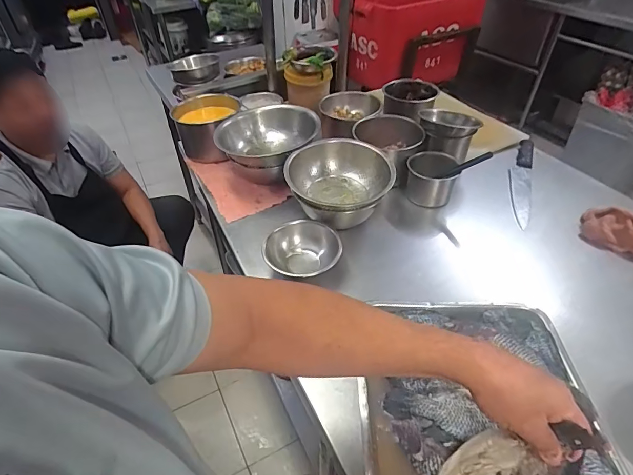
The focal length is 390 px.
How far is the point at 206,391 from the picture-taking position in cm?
139.7

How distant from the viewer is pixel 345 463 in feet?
1.747

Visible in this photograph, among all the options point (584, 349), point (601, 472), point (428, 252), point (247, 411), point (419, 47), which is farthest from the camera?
point (419, 47)

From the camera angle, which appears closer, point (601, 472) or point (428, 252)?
point (601, 472)

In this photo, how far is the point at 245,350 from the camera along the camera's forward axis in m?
0.378

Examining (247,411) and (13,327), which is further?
(247,411)

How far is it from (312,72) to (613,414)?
973mm

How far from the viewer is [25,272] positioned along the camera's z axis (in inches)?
7.73

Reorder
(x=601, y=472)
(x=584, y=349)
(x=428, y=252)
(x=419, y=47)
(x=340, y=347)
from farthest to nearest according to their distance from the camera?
(x=419, y=47) → (x=428, y=252) → (x=584, y=349) → (x=601, y=472) → (x=340, y=347)

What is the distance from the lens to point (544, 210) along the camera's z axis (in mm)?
892

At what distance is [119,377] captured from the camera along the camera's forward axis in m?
0.221

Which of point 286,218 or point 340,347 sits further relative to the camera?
point 286,218

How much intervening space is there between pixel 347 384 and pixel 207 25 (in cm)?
231.5

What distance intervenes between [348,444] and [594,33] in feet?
8.919

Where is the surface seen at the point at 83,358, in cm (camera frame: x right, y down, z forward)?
(-12.9, 6.7, 20.8)

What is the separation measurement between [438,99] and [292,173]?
0.525m

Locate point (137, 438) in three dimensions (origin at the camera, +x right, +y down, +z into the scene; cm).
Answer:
(-10.7, 11.9, 22.6)

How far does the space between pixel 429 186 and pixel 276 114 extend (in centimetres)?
42.5

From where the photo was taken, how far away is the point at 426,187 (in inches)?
34.87

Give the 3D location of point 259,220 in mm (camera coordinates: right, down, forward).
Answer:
(-130, -38, 871)

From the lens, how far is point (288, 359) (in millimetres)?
388

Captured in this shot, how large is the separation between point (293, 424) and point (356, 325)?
1055 mm

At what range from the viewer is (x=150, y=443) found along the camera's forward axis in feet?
0.771
